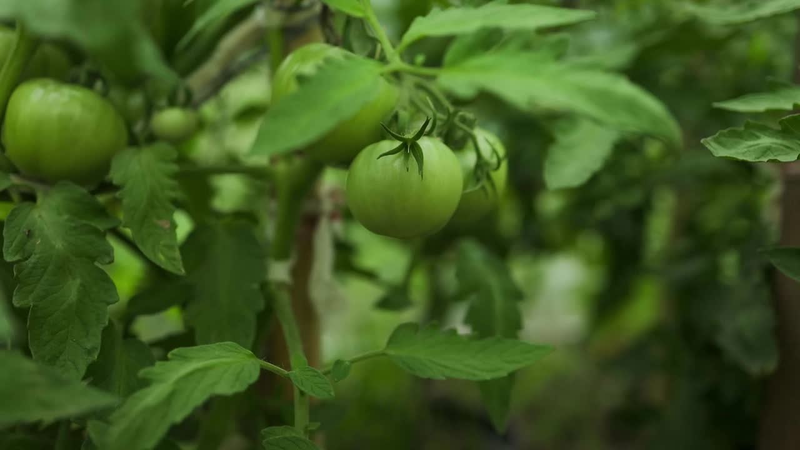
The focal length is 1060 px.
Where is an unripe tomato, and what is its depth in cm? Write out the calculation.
Position in the image: (345, 130)
Edges: (290, 54), (370, 142)
Apparent span = sqrt((370 - 290)**2 + (142 - 54)**2) = 119 px
Actual span ~ 6.5 cm
Depth = focal length * actual span / apparent span = 1060 * 6.5 / 119 = 57.9 cm
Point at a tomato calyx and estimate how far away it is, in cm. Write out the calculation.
Position in the image: (408, 145)
Edges: (382, 123), (422, 177)
Apparent span = sqrt((422 - 382)**2 + (177 - 123)**2) = 67 px
Actual span ~ 3.4 cm
Depth = focal length * actual span / apparent span = 1060 * 3.4 / 67 = 53.8 cm
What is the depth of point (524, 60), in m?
0.530
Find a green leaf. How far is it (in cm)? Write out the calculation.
Position in the image: (563, 91)
Edges: (445, 67), (676, 122)
Apparent span = sqrt((676 - 445)**2 + (122 - 67)**2) = 237 px
Actual span ~ 11.5 cm
Depth = focal length * actual span / apparent span = 1060 * 11.5 / 237 = 51.4 cm
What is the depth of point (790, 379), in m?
0.736
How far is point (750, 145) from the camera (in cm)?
57.0
